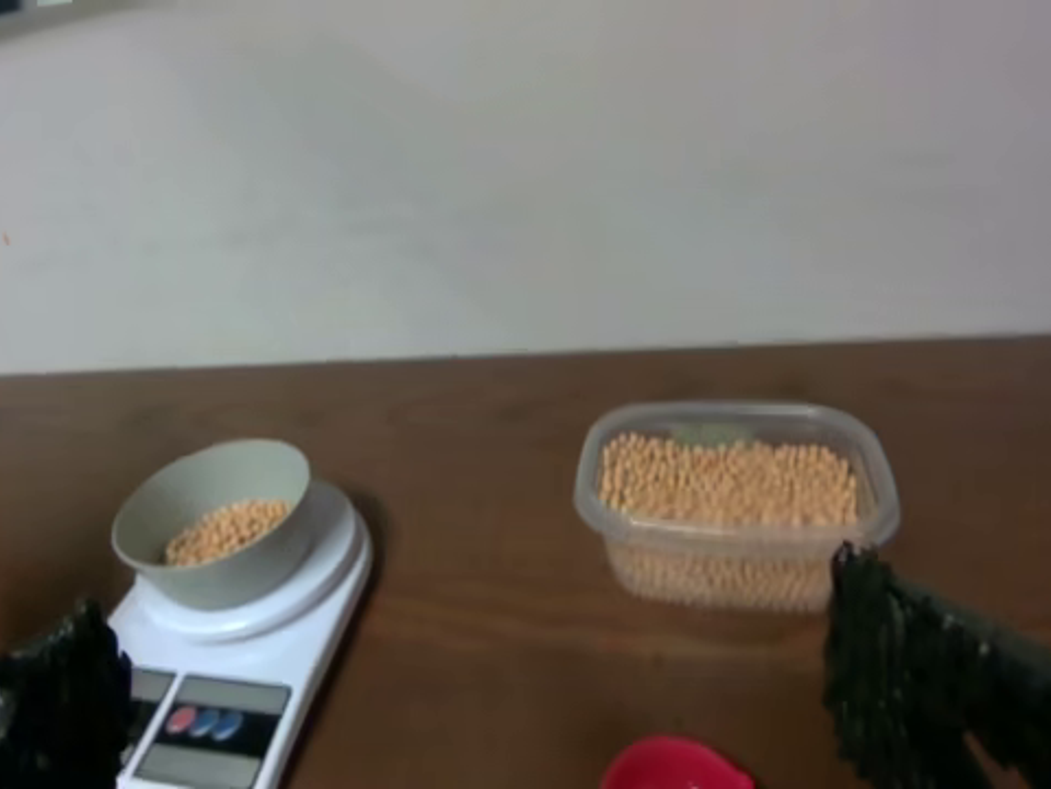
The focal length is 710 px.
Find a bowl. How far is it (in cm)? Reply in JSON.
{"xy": [231, 472], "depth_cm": 47.2}
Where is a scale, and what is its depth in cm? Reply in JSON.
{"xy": [231, 665], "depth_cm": 39.0}
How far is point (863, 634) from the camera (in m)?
0.082
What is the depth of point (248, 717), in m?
0.361
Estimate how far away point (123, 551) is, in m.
0.400
